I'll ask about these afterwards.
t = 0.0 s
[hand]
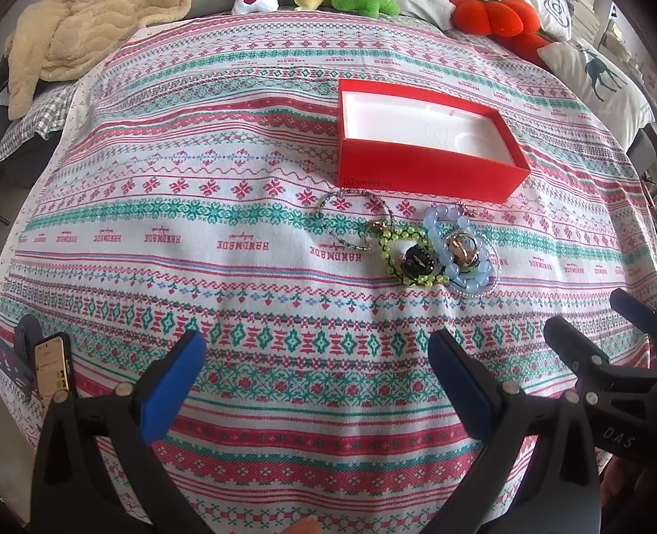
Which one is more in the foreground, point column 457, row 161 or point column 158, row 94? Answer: point column 457, row 161
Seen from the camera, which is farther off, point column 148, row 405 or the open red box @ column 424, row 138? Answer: the open red box @ column 424, row 138
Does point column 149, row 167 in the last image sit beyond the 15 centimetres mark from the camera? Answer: yes
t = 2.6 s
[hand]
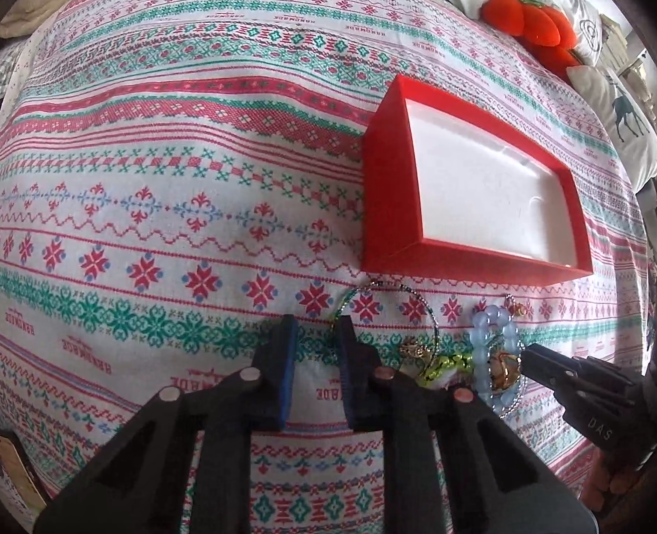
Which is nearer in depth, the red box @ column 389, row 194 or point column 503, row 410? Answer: the red box @ column 389, row 194
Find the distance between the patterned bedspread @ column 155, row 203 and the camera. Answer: approx. 10.2 centimetres
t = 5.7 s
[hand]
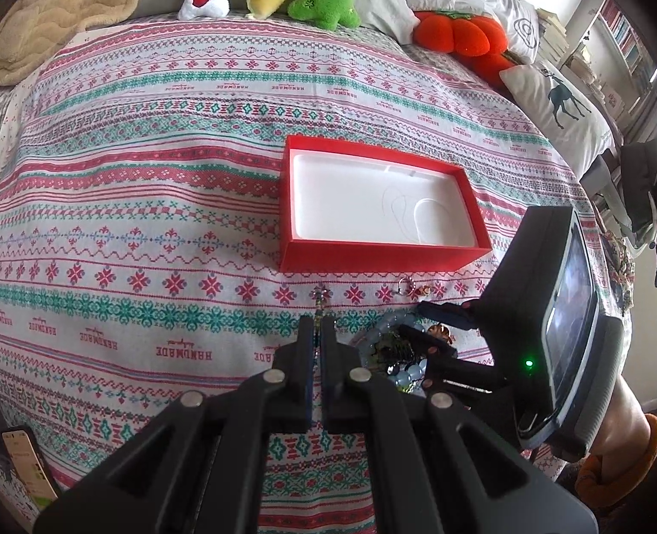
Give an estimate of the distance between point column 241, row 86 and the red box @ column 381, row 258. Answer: approx. 27.5 centimetres
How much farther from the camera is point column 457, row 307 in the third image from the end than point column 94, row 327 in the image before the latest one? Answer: 10.3 centimetres
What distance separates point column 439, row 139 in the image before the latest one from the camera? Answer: approx. 12.4 centimetres
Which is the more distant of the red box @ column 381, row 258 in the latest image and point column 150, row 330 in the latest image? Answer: the red box @ column 381, row 258 in the latest image
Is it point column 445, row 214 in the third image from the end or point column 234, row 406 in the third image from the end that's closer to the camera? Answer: point column 234, row 406 in the third image from the end
